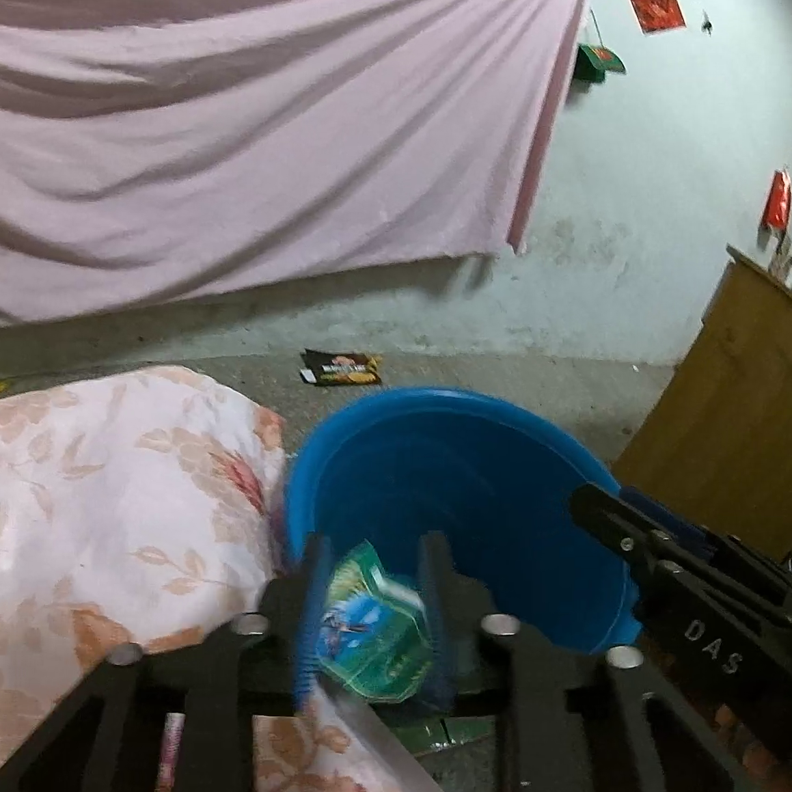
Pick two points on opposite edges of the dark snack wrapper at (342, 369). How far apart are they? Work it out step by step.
Actual span ~ 21.9 cm
Edge pixels: (300, 367), (378, 372)
Span in the image = sqrt((378 - 300)**2 + (372 - 367)**2) = 78 px
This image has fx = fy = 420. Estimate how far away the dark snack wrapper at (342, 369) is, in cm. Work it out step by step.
Depth = focal length * actual span / span in the image = 420 * 21.9 / 78 = 117.9 cm
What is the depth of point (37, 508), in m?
0.16
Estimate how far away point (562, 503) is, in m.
0.34
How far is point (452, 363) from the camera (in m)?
1.31
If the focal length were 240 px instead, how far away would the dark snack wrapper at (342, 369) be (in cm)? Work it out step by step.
Depth = focal length * actual span / span in the image = 240 * 21.9 / 78 = 67.4 cm
